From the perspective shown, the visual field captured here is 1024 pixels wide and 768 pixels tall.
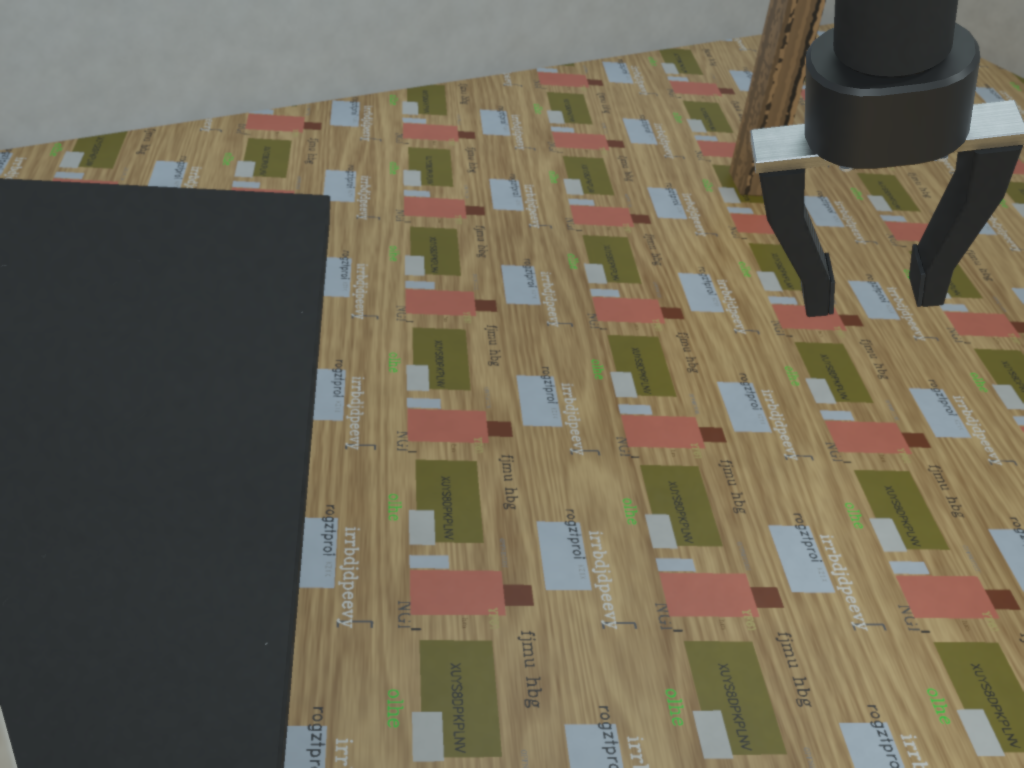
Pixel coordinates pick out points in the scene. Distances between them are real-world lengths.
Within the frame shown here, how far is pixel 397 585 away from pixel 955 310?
131.8 centimetres

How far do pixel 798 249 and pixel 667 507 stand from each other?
1298 mm

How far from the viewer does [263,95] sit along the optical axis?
8.688 ft

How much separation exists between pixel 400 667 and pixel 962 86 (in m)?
1.189

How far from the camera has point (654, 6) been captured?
3123 millimetres

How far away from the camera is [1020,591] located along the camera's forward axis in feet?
5.515

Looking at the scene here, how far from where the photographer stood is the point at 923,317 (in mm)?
2249

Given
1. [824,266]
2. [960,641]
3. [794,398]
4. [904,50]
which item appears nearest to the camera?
[904,50]

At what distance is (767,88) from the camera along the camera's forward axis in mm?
2423

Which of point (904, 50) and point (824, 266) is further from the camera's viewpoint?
point (824, 266)

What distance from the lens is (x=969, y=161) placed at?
0.443m

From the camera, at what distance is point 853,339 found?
2.162 metres

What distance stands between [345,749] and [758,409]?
0.940 meters

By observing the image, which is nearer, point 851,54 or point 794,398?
point 851,54

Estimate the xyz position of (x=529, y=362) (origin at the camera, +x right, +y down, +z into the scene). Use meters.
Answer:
(0.030, -0.037, 2.000)

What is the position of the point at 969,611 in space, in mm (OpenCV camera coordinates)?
(645, 321, 1639)

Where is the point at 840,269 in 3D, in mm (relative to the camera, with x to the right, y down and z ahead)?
(668, -233, 2363)

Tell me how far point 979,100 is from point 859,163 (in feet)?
10.016

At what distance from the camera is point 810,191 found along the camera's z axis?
2628mm

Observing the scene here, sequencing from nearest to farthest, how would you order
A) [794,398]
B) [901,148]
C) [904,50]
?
[904,50]
[901,148]
[794,398]

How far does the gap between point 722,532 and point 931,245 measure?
127.2 cm

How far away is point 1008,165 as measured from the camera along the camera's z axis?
0.437 m

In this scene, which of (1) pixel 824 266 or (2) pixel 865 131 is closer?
(2) pixel 865 131
